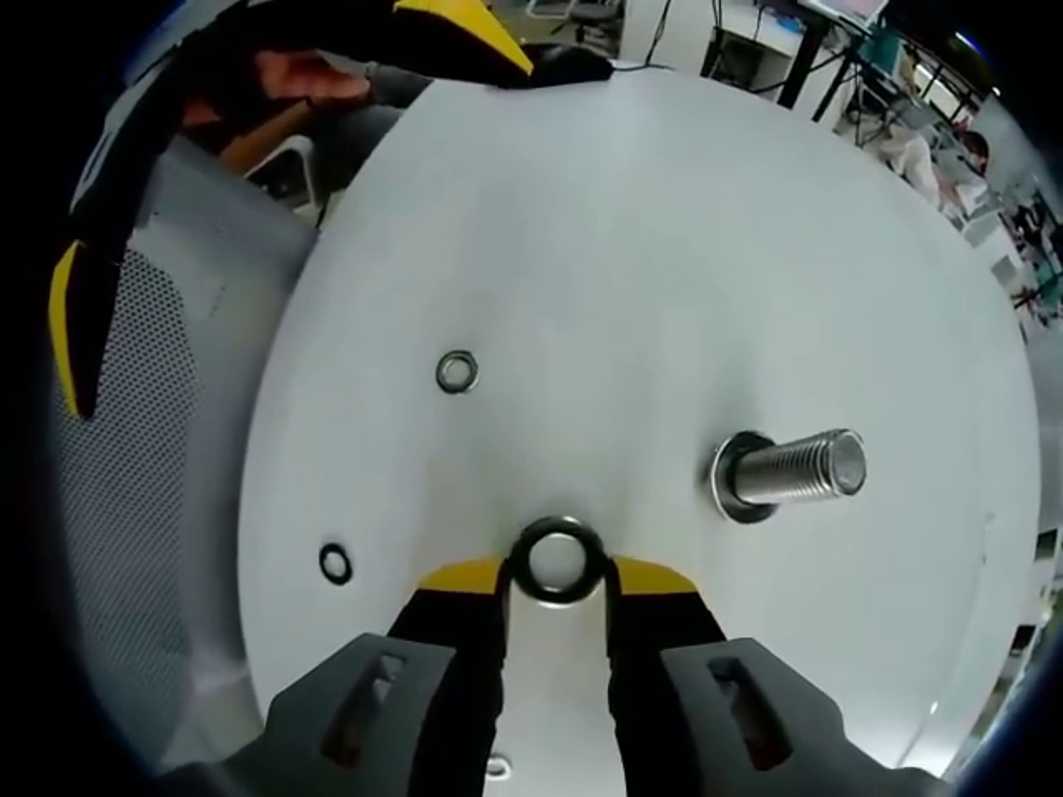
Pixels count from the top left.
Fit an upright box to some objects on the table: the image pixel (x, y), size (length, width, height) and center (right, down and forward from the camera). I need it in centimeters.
silver metal bolt: [749, 475], [3.2, 2.7, 6.5], [7.4, 2.4, 9.1] cm

